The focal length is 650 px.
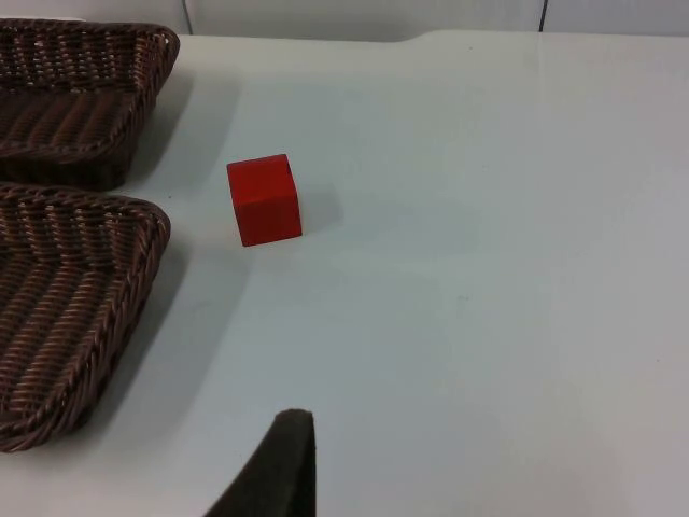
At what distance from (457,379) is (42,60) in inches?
20.07

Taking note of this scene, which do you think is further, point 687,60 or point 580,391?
point 687,60

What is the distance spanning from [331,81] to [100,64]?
0.225 m

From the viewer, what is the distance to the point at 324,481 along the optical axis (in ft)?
1.305

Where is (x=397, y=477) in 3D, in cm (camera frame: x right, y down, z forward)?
(3.3, 12.1, 39.7)

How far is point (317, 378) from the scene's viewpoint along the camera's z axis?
0.445 m

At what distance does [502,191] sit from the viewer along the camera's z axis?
0.556 meters

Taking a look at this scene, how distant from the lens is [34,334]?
1.538 feet

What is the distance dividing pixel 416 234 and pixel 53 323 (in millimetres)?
280

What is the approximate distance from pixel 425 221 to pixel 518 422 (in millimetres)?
188

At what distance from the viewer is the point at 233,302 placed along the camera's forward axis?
1.615ft

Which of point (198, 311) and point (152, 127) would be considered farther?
point (152, 127)

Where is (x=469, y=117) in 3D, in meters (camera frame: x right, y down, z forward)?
(0.120, -0.151, 0.623)

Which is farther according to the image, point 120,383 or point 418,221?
point 418,221

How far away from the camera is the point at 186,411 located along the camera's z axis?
434 millimetres

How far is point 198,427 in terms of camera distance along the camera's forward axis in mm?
426

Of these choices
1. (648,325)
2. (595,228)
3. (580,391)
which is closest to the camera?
(580,391)

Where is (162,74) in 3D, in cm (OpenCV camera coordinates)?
(-16.0, -17.9, 58.4)

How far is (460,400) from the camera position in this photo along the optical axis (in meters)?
0.429

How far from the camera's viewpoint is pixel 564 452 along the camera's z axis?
0.402 m

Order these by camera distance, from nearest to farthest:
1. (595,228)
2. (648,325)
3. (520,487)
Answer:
(520,487), (648,325), (595,228)

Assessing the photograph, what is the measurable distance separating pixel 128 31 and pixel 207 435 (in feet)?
1.327

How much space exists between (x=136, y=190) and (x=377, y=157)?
0.706ft
